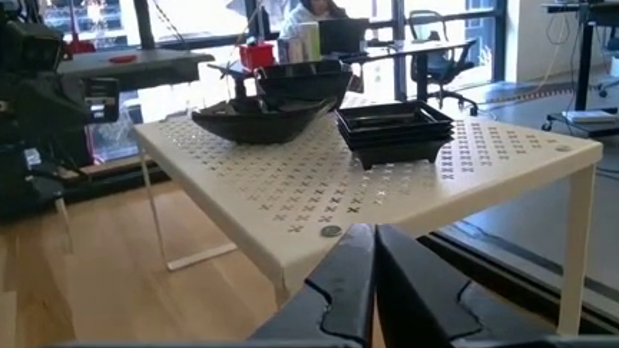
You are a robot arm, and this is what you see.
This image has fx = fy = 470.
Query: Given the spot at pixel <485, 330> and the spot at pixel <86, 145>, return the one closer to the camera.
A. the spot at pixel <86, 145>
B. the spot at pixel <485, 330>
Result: B. the spot at pixel <485, 330>
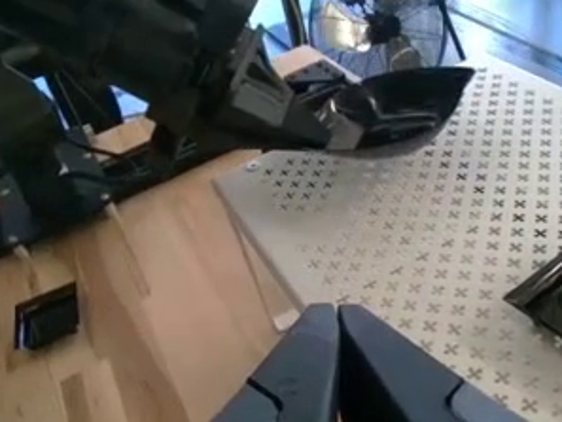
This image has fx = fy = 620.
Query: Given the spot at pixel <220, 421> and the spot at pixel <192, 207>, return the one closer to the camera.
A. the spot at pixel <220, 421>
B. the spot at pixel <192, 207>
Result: A. the spot at pixel <220, 421>
